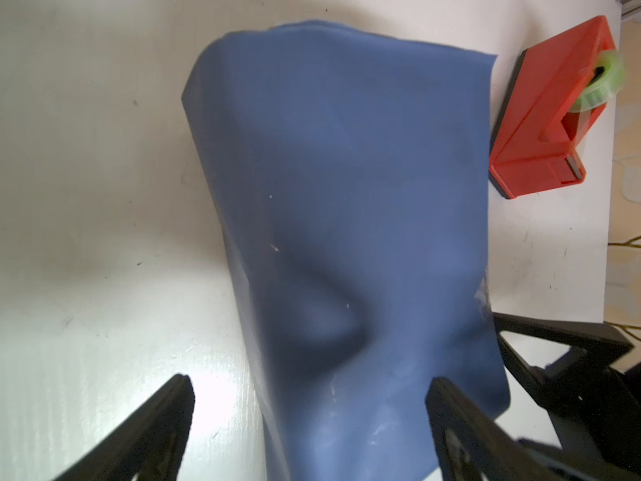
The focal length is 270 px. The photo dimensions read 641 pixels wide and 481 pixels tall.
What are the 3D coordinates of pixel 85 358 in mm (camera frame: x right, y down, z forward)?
(-115, 54, 127)

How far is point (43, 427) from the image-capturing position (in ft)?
0.393

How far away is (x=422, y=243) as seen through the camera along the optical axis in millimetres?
125

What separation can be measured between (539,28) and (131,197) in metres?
0.474

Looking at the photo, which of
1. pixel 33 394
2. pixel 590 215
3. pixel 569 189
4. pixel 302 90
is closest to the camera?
pixel 302 90

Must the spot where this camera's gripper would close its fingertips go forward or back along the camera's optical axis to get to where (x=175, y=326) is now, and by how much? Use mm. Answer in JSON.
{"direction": "forward", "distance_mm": 53}

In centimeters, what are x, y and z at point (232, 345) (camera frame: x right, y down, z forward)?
(-5.5, 6.0, 16.3)

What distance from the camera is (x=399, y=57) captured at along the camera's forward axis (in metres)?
0.114

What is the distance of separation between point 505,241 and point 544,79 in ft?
0.513

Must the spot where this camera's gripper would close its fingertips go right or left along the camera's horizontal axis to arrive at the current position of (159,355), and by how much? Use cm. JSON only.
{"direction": "left", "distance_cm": 8.4}

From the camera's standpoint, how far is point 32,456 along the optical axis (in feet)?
0.388

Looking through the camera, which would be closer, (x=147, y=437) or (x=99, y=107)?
(x=147, y=437)

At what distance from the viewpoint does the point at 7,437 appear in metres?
0.114

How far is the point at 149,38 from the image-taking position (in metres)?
0.134

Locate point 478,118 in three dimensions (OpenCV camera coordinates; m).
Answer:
(0.082, -0.060, 0.143)

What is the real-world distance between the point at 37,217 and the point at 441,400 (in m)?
0.178

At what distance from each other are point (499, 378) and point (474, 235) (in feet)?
0.327

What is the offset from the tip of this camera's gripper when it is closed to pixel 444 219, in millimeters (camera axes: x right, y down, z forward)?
(64, -60, 38)

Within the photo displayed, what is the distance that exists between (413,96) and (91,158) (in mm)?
153

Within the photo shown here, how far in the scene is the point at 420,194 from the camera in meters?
0.122

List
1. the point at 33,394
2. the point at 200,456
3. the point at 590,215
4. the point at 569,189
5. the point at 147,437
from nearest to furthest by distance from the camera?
1. the point at 147,437
2. the point at 33,394
3. the point at 200,456
4. the point at 569,189
5. the point at 590,215

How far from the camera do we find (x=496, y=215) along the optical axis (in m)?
0.306

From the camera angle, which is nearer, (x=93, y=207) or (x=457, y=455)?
(x=457, y=455)

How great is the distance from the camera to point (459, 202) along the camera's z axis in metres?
0.137

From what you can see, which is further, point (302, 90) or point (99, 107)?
point (99, 107)

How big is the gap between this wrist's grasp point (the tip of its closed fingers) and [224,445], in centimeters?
11.2
